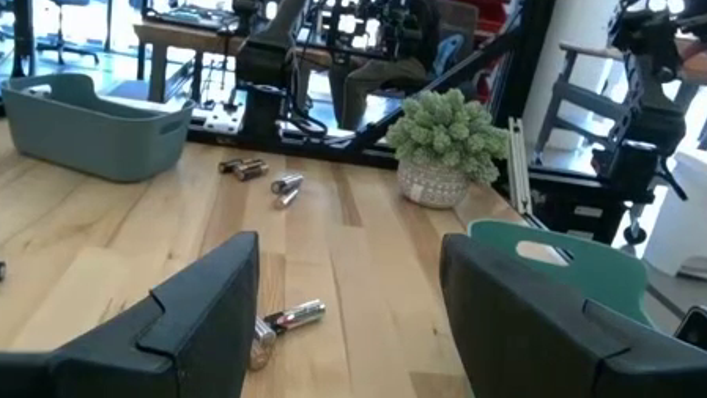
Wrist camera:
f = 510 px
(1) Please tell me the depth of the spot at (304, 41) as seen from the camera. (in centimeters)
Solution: The depth is 70.1 cm.
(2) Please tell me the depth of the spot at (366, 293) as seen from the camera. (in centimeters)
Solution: The depth is 39.9 cm.
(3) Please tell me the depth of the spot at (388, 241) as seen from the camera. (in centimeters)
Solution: The depth is 48.3 cm.
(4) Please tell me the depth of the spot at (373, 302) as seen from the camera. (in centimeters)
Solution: The depth is 39.1 cm.
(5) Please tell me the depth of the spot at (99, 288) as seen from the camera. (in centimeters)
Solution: The depth is 33.8 cm.
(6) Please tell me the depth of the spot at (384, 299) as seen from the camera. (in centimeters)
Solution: The depth is 39.8 cm.
